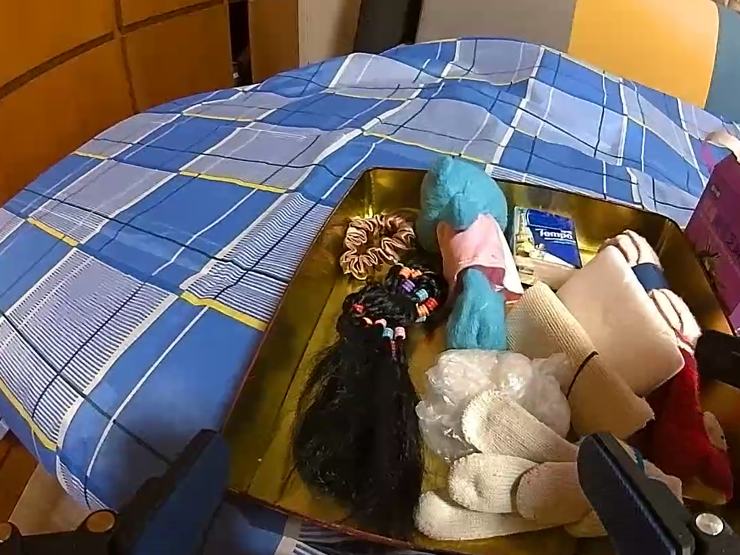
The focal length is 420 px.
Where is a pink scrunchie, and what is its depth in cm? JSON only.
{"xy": [377, 241], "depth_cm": 31.9}
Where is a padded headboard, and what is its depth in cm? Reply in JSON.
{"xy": [611, 7], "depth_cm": 71.4}
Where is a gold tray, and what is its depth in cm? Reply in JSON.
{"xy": [299, 312], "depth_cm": 24.4}
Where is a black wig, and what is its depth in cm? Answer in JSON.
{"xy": [360, 400], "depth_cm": 20.1}
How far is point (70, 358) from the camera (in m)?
0.238
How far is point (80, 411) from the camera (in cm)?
21.1
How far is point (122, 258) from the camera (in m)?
0.318
